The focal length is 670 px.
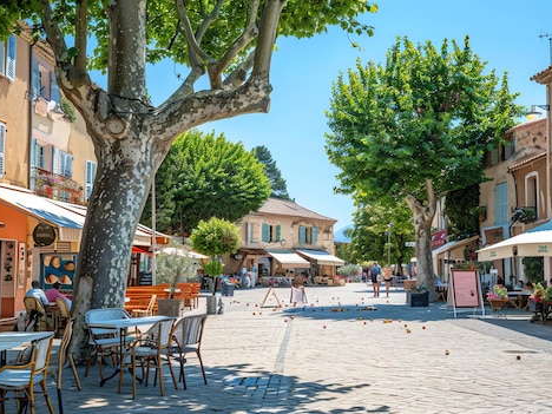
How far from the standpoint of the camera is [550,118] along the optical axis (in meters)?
22.2

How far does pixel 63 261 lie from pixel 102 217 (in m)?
7.98

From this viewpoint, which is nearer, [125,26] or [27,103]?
[125,26]

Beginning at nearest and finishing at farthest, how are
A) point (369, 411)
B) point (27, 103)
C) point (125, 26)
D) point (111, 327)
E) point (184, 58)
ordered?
point (369, 411), point (111, 327), point (125, 26), point (184, 58), point (27, 103)

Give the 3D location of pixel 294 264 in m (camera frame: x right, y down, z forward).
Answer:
(1.43, 4.49, 52.17)

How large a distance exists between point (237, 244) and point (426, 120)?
13748 mm

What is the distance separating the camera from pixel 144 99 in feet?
34.4

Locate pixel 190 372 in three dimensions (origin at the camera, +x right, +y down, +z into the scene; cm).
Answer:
(-121, 233, 954)

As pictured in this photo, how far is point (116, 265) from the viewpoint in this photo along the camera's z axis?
9700 millimetres

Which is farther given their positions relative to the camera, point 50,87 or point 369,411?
point 50,87

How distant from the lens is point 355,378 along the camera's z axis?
8.92 meters

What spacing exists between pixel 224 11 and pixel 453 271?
994cm

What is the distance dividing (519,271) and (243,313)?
12.1 m

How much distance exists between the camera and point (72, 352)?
31.1 ft

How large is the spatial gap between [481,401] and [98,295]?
534 cm

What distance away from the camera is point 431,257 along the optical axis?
90.8ft

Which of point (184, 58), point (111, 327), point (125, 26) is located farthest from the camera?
point (184, 58)

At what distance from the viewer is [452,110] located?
2682 centimetres

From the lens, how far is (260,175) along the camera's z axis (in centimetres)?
4770

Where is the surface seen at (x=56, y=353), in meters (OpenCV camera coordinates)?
(-3.62, 2.41, 11.20)

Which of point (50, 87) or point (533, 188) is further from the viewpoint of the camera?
point (533, 188)

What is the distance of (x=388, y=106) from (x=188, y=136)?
2224 centimetres

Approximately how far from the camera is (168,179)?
41.0 m
